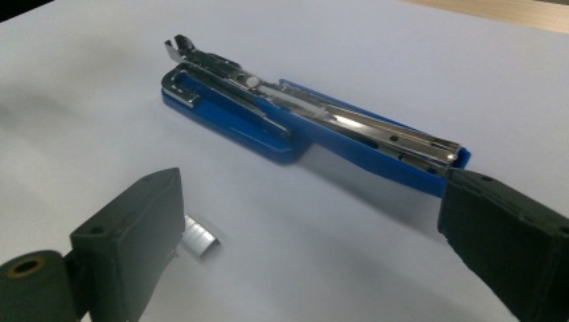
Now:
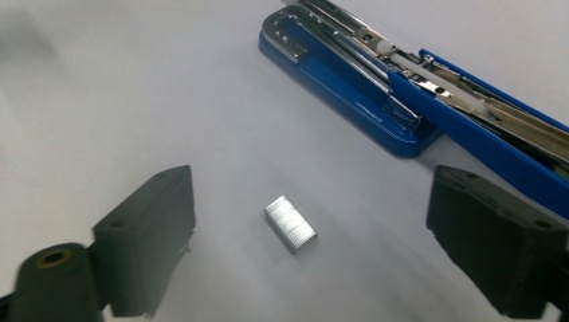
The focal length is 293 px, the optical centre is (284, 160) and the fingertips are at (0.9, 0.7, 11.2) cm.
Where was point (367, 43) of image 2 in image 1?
[239, 81]
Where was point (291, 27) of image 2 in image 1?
[185, 80]
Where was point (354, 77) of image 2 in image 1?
[236, 109]
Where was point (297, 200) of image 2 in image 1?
[200, 214]
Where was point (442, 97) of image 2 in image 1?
[296, 111]
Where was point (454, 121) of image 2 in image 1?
[307, 127]
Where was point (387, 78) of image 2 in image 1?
[258, 105]
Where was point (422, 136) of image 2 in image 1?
[294, 144]
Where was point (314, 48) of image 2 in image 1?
[204, 93]
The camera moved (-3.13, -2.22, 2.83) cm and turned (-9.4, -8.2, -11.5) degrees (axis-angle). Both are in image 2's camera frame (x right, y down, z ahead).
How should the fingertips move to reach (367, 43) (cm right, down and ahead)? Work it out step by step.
Same point in image 1: (239, 81)
Lens distortion: small
With the camera's turn undone = (239, 81) rotated by (9.4, 8.2, 11.5) degrees = (302, 24)
Shift in x = 302 - 367 = -65 px
Pixels from centre = 302 - 284 = 18 px
Depth = (focal length * move right - pixels from centre * move ahead) / shift = (293 * (-3.13) - 18 * 2.83) / (-65) = (-917.09 - 50.94) / (-65) = -968.03 / (-65) = 14.9 cm
Right of the camera = (x - centre x) * depth / focal length = (367 - 284) * 14.9 / 293 = 4.2 cm
Down from the camera = (y - centre y) * depth / focal length = (43 - 160) * 14.9 / 293 = -5.9 cm
Offset = (right, down, depth) - fingertips = (4.2, -5.9, 14.9) - (0.9, 0.7, 11.2) = (3.3, -6.6, 3.7) cm
If I closed now, would that point be between the fingertips? no
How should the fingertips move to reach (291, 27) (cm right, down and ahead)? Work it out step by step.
Same point in image 1: (185, 80)
Lens distortion: small
With the camera's turn undone = (185, 80) rotated by (9.4, 8.2, 11.5) degrees = (248, 14)
Shift in x = 248 - 291 = -43 px
Pixels from centre = 248 - 284 = -36 px
Depth = (focal length * move right - pixels from centre * move ahead) / shift = (293 * (-3.13) - (-36) * 2.83) / (-43) = (-917.09 - (-101.88)) / (-43) = -815.21 / (-43) = 19.0 cm
Right of the camera = (x - centre x) * depth / focal length = (291 - 284) * 19.0 / 293 = 0.5 cm
Down from the camera = (y - centre y) * depth / focal length = (27 - 160) * 19.0 / 293 = -8.6 cm
Offset = (right, down, depth) - fingertips = (0.5, -8.6, 19.0) - (0.9, 0.7, 11.2) = (-0.4, -9.3, 7.8) cm
If I closed now, would that point be between the fingertips? no
